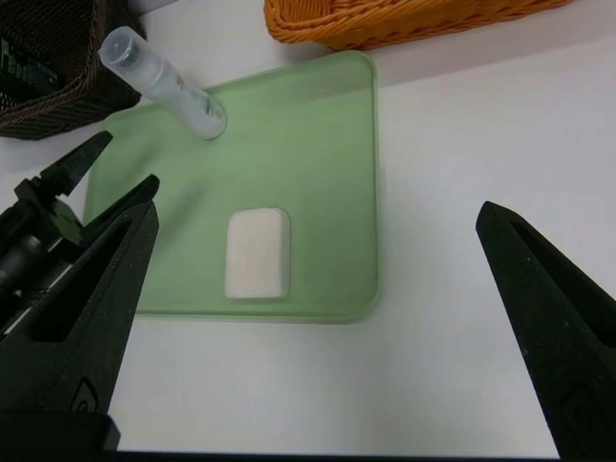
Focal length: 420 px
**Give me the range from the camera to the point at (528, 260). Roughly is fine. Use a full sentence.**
The camera is separated from the point at (528, 260) by 88 mm.

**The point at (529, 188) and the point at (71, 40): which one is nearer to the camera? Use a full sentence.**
Between the point at (529, 188) and the point at (71, 40), the one closer to the camera is the point at (529, 188).

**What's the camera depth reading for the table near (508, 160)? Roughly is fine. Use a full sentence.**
The z-distance from the camera to the table near (508, 160) is 354 mm.

